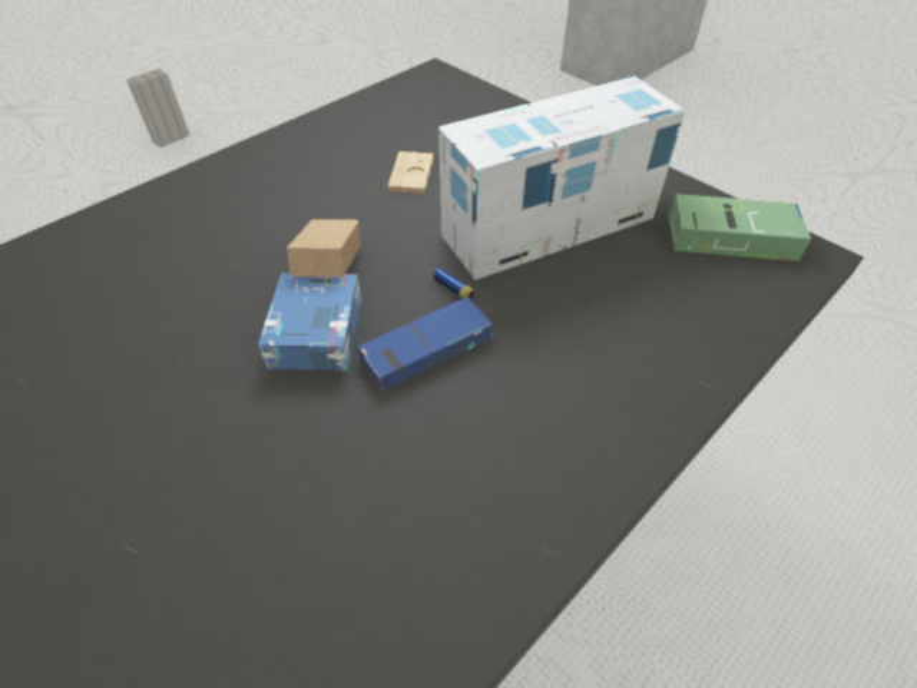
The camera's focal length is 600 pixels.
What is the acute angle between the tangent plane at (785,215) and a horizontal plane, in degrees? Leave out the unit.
0
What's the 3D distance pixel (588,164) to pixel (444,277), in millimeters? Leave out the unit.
189
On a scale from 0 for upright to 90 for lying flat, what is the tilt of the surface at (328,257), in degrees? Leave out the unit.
22
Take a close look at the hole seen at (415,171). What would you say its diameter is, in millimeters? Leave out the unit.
23
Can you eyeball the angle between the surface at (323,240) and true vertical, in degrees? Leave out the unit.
68
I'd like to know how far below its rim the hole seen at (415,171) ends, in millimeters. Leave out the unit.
6
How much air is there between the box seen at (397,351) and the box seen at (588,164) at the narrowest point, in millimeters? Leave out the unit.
48
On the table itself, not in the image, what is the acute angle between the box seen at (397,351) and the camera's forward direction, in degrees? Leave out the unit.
58
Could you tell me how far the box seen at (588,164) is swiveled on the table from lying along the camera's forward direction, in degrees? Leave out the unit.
64
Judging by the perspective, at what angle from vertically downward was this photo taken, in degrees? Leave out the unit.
41
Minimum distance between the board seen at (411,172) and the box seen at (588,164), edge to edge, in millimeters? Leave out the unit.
87
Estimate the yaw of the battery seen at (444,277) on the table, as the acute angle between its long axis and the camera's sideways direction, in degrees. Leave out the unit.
43
